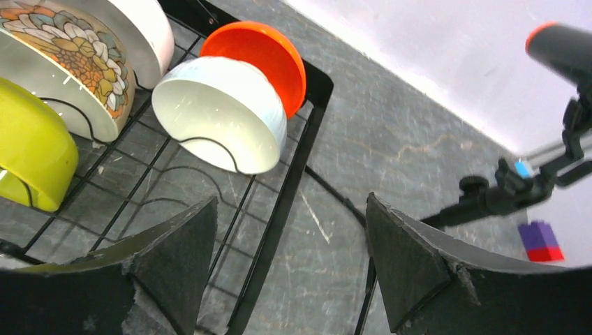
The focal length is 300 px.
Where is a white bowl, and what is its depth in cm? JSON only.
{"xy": [216, 102], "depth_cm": 27.4}
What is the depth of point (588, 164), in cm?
18.2
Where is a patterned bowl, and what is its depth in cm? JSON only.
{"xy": [72, 66], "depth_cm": 19.1}
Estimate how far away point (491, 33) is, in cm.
44.7
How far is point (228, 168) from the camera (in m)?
0.310
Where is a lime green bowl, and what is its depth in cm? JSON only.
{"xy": [38, 146], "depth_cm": 18.3}
